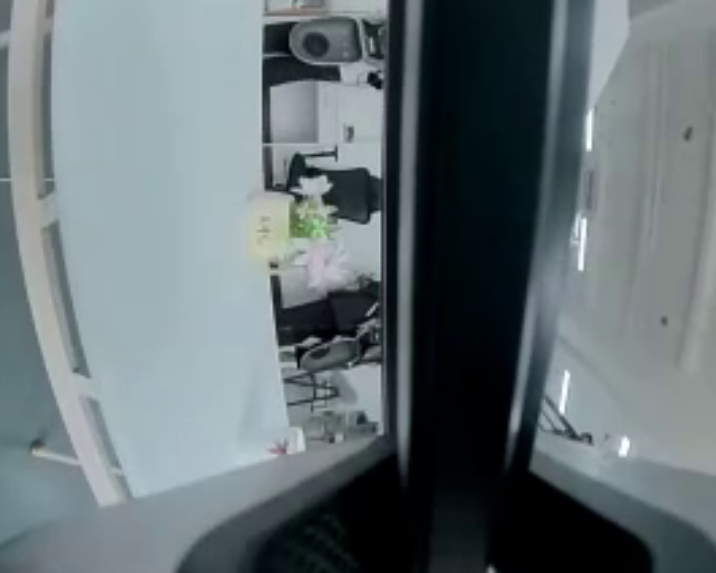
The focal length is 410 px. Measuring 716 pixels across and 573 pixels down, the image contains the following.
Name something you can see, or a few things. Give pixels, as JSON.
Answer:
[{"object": "keyboard", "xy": [474, 66]}, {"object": "desk", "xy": [160, 198]}]

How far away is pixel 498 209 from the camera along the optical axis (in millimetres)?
59

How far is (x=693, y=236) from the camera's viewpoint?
14.749 ft

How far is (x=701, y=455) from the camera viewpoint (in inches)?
173.03

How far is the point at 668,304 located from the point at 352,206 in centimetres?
508.2

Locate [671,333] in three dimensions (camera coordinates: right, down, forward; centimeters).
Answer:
(458.5, 85.4, 501.2)

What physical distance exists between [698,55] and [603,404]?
19.416ft

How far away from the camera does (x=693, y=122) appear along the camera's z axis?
415.5cm

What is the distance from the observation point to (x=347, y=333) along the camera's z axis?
301.9 centimetres

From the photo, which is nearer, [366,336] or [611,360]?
[366,336]

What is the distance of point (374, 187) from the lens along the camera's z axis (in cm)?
324.5

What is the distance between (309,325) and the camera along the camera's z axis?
313.0 centimetres

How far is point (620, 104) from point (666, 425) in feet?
17.368

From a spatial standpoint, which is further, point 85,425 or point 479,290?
point 85,425

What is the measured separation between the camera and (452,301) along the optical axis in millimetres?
66

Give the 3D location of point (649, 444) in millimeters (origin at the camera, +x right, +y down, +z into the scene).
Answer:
(4435, 2663, 5314)

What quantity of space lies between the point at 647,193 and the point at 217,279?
22.179 feet

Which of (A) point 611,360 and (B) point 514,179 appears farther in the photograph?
(A) point 611,360
